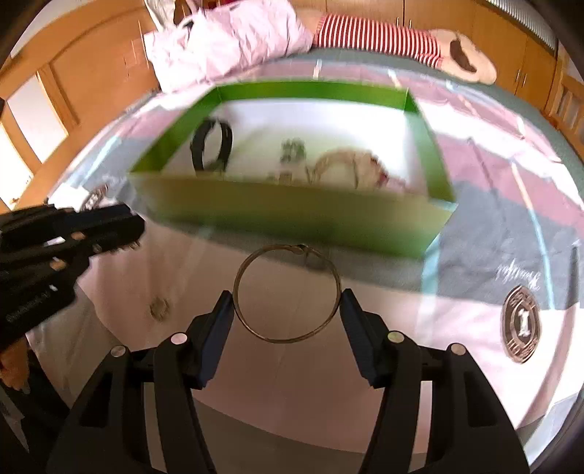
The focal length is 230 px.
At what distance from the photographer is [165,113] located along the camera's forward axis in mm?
415

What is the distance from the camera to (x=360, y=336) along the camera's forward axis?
85 mm

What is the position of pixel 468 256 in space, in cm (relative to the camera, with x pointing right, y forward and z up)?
(17.5, 16.6, -1.8)

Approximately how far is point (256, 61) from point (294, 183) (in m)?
0.64

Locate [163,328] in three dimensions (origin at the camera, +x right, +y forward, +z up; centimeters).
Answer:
(-10.9, 16.3, -7.9)

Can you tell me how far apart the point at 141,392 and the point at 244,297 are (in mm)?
120

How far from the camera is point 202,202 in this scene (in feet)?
0.59

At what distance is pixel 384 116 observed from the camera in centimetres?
25.5

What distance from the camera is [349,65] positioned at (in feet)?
1.57

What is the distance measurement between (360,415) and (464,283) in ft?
0.46

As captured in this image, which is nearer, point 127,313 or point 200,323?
point 200,323

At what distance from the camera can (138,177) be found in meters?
0.17

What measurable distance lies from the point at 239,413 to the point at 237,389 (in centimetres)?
2.0

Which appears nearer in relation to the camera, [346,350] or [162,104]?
[346,350]

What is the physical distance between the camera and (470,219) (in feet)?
0.61

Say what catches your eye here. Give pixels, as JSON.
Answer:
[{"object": "thin metal bangle", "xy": [330, 314]}]

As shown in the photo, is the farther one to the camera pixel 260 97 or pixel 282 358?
pixel 260 97

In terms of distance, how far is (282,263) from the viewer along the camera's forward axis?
186 mm
